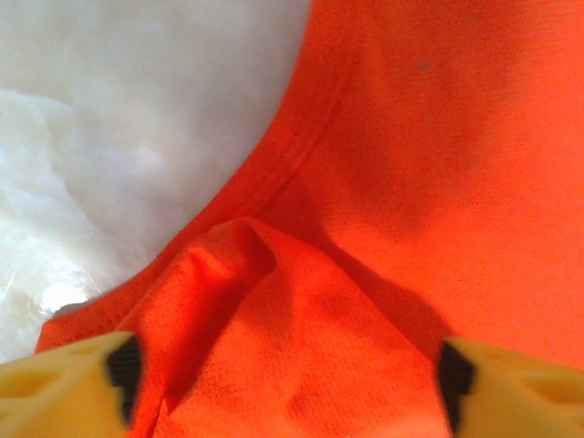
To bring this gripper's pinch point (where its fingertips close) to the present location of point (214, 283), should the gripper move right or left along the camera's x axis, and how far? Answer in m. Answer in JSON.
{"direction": "left", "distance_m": 0.022}

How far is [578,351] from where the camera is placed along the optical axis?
0.488ft

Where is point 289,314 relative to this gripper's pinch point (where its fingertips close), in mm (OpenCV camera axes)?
(0, -9, 3)

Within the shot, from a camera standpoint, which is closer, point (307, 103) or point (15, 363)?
point (15, 363)

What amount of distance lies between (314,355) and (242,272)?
3.1 cm

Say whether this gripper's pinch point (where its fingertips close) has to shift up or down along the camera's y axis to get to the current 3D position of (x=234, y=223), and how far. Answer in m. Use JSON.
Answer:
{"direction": "up", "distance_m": 0.034}

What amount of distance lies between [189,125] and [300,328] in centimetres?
6.9

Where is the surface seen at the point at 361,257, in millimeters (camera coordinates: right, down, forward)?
(26, 12, 125)

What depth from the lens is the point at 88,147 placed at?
109 mm

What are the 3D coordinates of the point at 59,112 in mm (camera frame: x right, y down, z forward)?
(-67, -32, 105)

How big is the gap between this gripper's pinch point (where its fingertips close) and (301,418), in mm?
22

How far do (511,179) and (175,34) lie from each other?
0.398 ft

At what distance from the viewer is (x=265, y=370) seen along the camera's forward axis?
0.314 feet

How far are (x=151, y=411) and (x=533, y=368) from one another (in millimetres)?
98

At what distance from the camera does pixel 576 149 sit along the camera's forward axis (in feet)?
0.41

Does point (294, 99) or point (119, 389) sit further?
point (294, 99)

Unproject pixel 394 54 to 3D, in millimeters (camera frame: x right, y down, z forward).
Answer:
(34, -53, 113)

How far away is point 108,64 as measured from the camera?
0.10 meters

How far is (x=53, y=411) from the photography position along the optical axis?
6.2 cm

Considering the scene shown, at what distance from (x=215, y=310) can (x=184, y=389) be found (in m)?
0.02

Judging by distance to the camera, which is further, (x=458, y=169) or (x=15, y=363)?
(x=458, y=169)

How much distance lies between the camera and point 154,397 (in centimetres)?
10.3

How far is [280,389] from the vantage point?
0.318 ft

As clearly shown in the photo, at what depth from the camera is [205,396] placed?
96 mm

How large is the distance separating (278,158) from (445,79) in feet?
0.20
